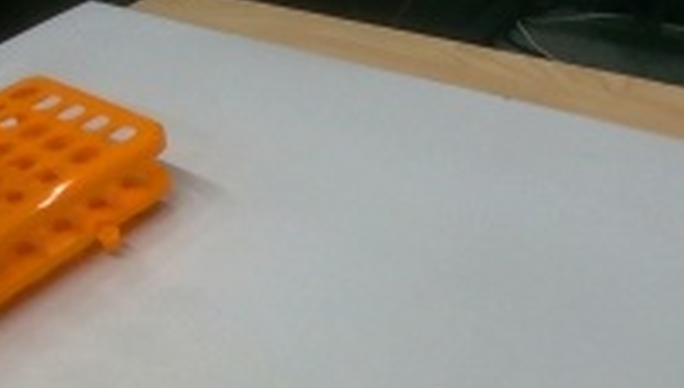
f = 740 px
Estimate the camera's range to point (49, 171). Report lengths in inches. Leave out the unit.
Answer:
13.6
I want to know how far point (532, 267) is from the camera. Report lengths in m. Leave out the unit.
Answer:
0.342
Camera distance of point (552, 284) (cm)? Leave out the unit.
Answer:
33.3
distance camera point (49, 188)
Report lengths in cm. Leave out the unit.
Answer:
33.1
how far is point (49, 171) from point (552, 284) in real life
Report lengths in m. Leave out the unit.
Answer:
0.239
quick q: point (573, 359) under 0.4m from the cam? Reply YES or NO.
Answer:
YES
